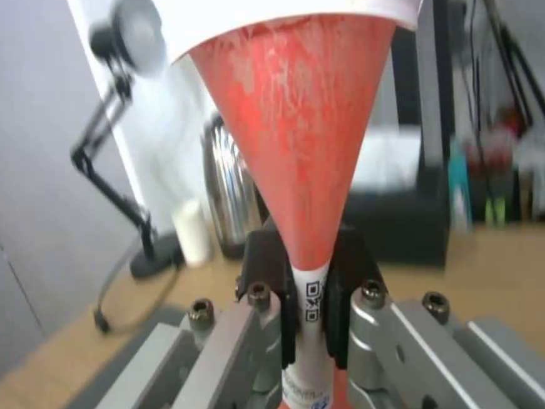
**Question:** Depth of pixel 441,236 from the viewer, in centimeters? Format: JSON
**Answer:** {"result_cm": 41.3}

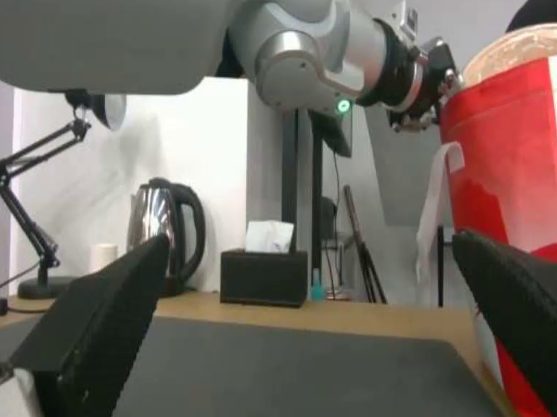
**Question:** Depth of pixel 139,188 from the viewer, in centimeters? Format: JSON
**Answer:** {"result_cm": 91.2}

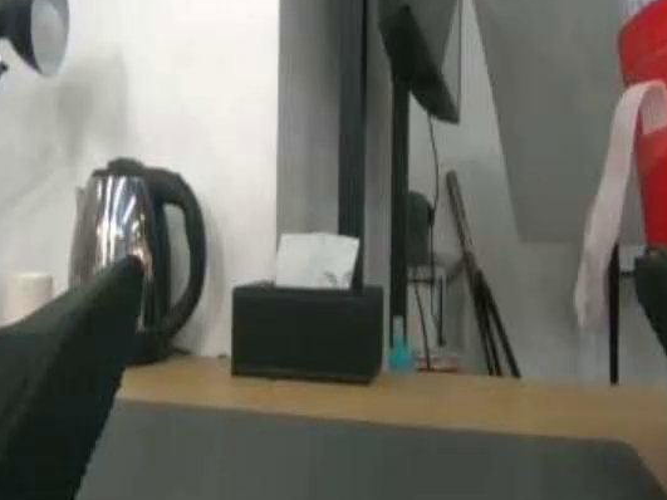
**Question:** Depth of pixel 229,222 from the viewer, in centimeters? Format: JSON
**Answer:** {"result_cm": 98.6}

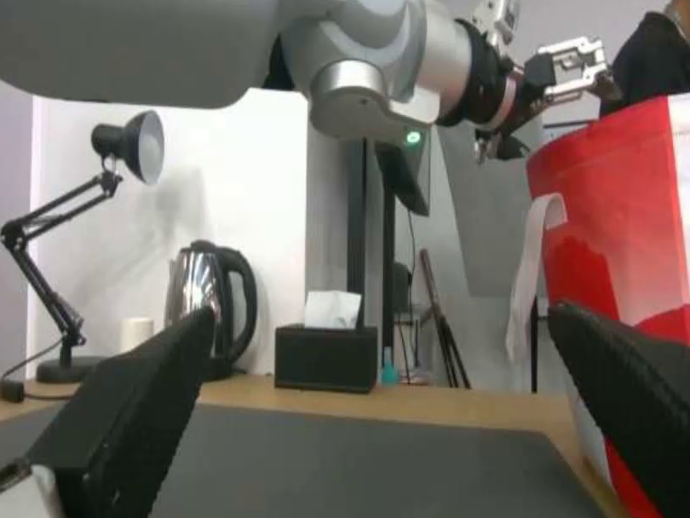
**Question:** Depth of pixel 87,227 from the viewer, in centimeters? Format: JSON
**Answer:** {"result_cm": 113.4}

